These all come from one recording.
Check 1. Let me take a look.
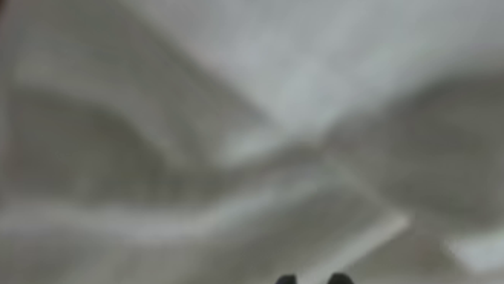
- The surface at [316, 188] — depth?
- 14 cm
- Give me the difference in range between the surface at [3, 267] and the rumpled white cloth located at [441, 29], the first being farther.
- 4 cm
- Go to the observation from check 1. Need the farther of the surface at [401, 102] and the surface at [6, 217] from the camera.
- the surface at [6, 217]
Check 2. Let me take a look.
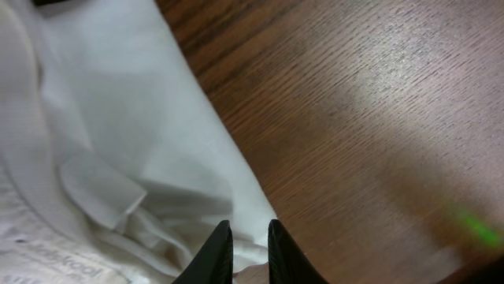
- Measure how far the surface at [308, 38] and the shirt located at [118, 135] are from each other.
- 10 cm
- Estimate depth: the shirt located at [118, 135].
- 12 cm
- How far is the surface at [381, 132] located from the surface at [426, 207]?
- 9 cm
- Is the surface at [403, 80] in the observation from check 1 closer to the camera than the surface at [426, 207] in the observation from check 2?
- yes
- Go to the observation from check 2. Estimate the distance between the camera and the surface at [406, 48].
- 13 cm
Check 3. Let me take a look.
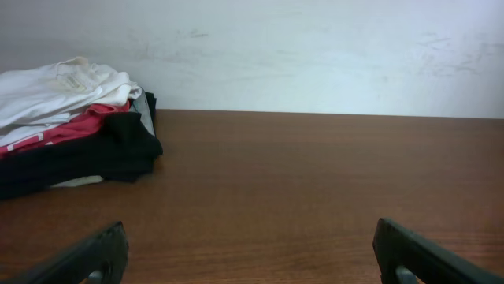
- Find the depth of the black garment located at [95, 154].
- 37 cm
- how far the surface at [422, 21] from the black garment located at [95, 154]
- 70 cm
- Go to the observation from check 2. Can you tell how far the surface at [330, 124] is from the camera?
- 14 cm
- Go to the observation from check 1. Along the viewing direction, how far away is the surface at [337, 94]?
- 13 cm
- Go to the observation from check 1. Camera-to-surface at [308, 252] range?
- 14 cm
